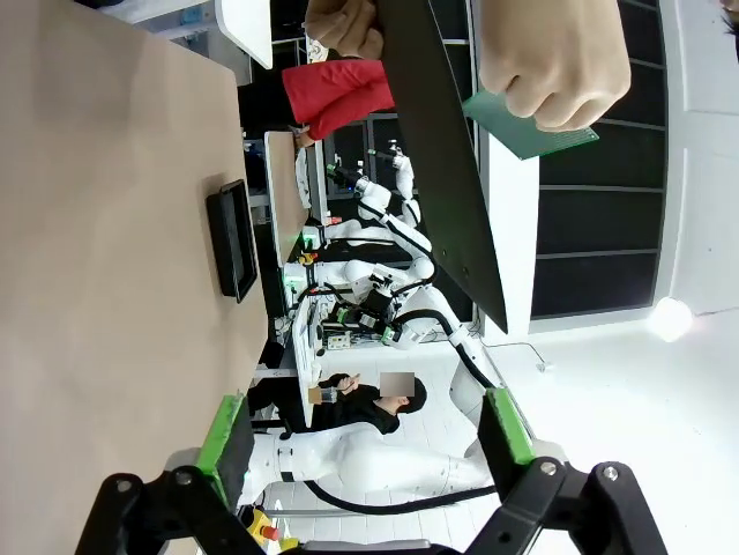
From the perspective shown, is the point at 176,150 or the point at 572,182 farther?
the point at 572,182

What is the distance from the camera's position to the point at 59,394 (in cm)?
23.7

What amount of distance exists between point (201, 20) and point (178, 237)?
2.062 ft

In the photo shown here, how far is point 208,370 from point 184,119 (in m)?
0.352

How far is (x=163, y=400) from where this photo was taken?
40.8 centimetres

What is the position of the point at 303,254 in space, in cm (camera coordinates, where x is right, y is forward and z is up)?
(-36.1, 226.3, 15.7)

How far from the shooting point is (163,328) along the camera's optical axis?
0.429 meters

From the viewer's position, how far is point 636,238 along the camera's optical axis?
485.9cm

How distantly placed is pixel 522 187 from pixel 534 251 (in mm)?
794

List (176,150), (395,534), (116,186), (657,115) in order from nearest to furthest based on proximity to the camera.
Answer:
(116,186)
(176,150)
(395,534)
(657,115)

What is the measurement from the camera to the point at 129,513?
81 millimetres

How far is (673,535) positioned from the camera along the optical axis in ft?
7.281

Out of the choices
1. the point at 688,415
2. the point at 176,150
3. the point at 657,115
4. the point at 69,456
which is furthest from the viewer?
the point at 657,115

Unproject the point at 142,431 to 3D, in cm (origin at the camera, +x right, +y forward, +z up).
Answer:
(-22.2, 35.2, -14.5)

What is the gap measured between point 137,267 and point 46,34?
0.247m

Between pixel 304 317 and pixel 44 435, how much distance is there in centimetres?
205.5

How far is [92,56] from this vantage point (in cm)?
27.5

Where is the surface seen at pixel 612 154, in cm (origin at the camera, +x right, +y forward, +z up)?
(301.3, 441.0, 160.0)

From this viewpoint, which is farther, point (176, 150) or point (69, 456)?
point (176, 150)

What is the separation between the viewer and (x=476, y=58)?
3.902 metres

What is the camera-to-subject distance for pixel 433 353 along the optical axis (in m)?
5.088

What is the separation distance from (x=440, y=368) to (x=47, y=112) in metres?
4.826

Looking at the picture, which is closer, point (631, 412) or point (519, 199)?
point (631, 412)
